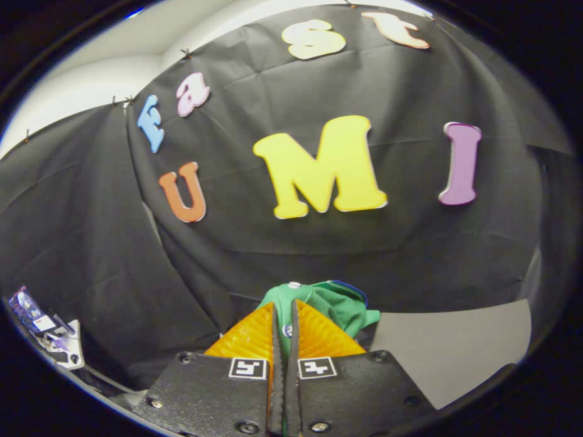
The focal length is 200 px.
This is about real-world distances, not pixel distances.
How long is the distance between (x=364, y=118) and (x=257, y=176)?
0.42m

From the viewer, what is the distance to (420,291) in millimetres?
629

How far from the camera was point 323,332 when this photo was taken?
89 millimetres

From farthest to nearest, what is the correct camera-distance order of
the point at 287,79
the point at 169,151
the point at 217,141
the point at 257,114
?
1. the point at 169,151
2. the point at 217,141
3. the point at 257,114
4. the point at 287,79

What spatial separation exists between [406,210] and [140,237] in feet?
4.29

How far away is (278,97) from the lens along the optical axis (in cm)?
54.6

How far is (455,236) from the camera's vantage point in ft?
1.67

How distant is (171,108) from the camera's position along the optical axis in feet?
2.35

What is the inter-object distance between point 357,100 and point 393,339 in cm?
67.6

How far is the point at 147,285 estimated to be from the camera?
92.7cm

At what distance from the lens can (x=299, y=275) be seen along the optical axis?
81.5cm

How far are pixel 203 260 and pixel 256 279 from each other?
12.87 inches

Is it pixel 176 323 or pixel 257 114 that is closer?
pixel 257 114

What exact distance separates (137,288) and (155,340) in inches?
19.47

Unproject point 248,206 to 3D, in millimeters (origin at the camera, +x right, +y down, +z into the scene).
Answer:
(-166, -55, 770)

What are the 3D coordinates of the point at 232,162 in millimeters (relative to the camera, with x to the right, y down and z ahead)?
(-224, -246, 719)

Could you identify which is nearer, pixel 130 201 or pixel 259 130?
pixel 259 130

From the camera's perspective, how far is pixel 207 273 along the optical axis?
1.08 meters

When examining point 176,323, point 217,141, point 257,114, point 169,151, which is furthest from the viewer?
point 176,323

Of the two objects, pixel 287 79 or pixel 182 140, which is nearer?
pixel 287 79

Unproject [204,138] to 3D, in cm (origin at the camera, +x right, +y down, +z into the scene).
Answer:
(-35.8, -38.3, 72.1)

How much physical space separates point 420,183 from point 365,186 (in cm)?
17.4

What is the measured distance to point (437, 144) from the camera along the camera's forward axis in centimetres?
42.9
